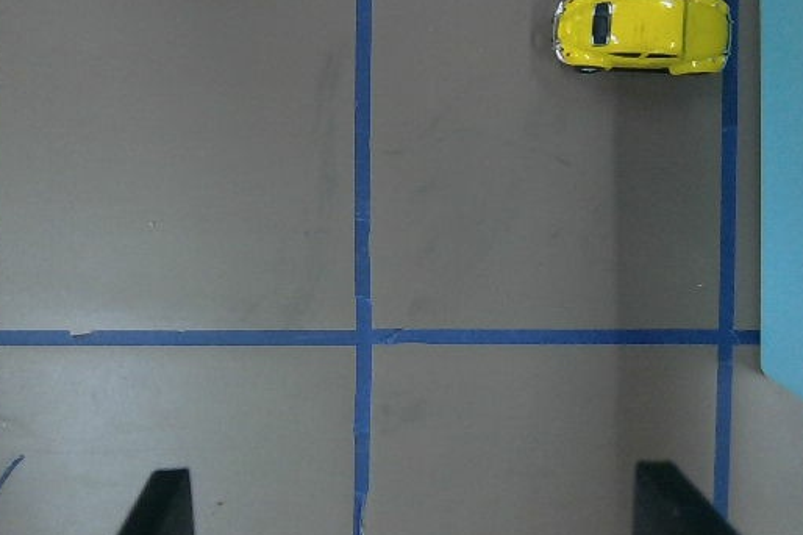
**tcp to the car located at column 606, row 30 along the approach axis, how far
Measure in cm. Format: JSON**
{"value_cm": 29.5}

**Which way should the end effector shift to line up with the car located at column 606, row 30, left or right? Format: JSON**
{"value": "right"}

